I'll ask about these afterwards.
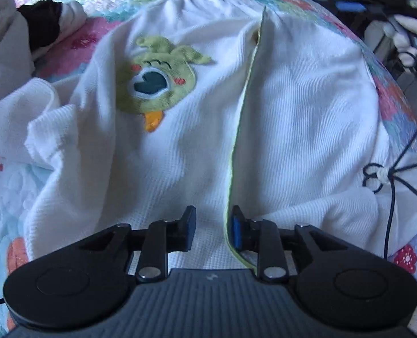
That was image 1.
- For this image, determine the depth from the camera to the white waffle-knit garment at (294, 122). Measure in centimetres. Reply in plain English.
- The picture puts the white waffle-knit garment at (294, 122) at a depth of 22.6 cm.
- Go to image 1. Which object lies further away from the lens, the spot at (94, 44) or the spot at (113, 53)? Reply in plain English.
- Of the pair the spot at (94, 44) and the spot at (113, 53), the one farther out is the spot at (94, 44).
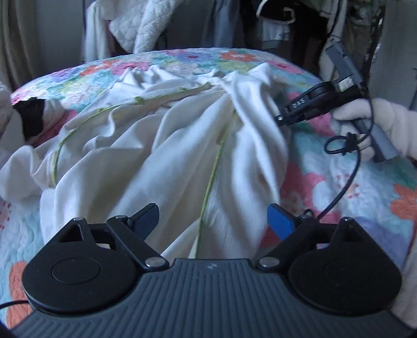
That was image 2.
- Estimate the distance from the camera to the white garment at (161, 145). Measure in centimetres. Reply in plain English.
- The picture puts the white garment at (161, 145) at a depth of 26.4 cm.
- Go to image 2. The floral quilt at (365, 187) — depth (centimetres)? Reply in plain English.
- The picture puts the floral quilt at (365, 187) at a depth of 25.3 cm.
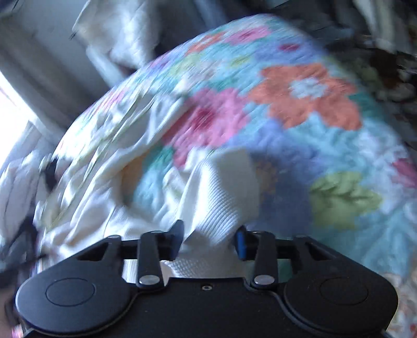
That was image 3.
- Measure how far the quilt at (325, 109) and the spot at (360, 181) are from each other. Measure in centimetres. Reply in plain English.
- The distance separating the quilt at (325, 109) and the spot at (360, 181) is roughly 11.1 cm.
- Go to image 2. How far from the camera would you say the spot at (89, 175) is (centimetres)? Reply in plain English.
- The estimated depth of the spot at (89, 175) from the camera is 18.9 cm.
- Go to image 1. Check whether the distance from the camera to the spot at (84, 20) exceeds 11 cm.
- yes
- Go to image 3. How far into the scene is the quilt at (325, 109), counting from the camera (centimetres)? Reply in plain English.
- Measured from the camera, the quilt at (325, 109) is 20.6 cm away.
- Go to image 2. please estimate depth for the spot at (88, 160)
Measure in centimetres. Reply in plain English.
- The distance between the lens and the spot at (88, 160) is 19.6 cm.
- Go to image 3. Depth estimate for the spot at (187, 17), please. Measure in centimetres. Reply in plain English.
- The spot at (187, 17) is at a depth of 81.5 cm.
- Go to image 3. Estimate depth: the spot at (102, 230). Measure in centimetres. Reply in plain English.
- Measured from the camera, the spot at (102, 230) is 28.3 cm away.
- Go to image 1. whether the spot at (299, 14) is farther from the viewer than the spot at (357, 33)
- no
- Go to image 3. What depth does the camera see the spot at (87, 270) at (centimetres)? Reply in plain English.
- The spot at (87, 270) lies at roughly 5.5 cm from the camera.
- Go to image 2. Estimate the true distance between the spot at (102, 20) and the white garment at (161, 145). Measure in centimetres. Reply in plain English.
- The distance separating the spot at (102, 20) and the white garment at (161, 145) is roughly 104.2 cm.
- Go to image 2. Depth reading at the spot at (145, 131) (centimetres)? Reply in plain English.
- Measured from the camera, the spot at (145, 131) is 29.4 cm away.
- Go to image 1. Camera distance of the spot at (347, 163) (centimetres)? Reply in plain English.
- The spot at (347, 163) has a depth from the camera of 21.9 cm.
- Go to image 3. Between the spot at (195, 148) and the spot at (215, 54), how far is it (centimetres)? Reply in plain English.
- distance from the spot at (215, 54) to the spot at (195, 148) is roughly 34.8 cm
